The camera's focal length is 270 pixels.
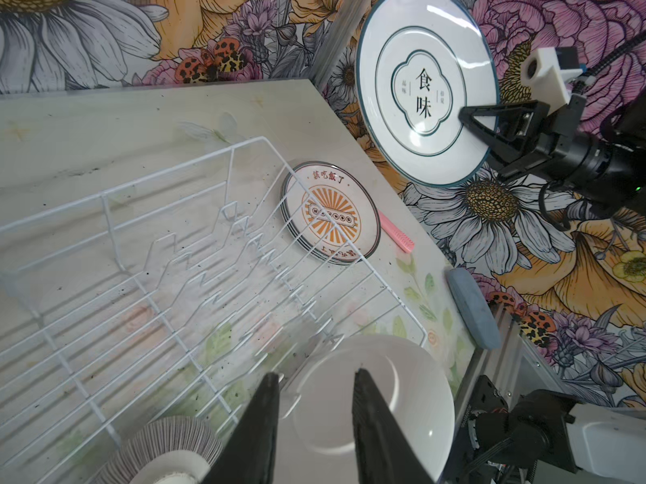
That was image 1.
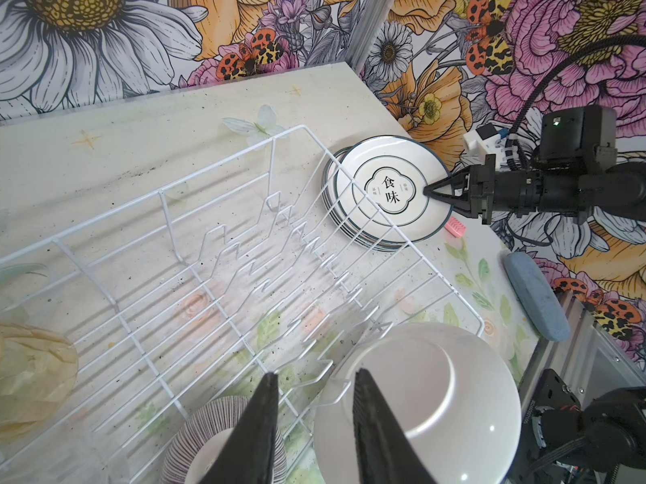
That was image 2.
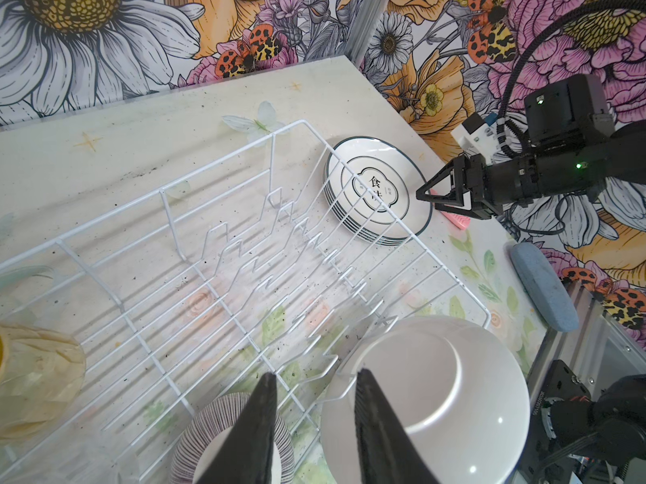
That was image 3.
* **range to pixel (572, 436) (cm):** 38
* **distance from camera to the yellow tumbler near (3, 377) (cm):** 17
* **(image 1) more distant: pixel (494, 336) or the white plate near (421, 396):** pixel (494, 336)
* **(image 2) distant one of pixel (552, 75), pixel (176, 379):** pixel (552, 75)
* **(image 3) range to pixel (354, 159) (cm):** 49
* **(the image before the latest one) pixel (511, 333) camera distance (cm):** 49
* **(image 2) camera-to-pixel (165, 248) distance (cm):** 35
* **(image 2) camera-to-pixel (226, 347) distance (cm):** 33
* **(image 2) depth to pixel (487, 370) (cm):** 24
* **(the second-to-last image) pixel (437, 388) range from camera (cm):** 24
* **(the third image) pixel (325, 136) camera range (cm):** 53
